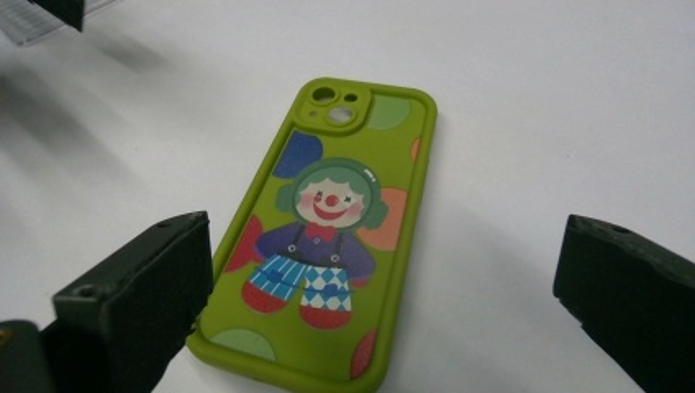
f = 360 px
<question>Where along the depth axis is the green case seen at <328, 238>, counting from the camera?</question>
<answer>Maybe 14.6 centimetres.</answer>
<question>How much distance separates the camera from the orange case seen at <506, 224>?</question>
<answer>I can't find the orange case in this picture.</answer>
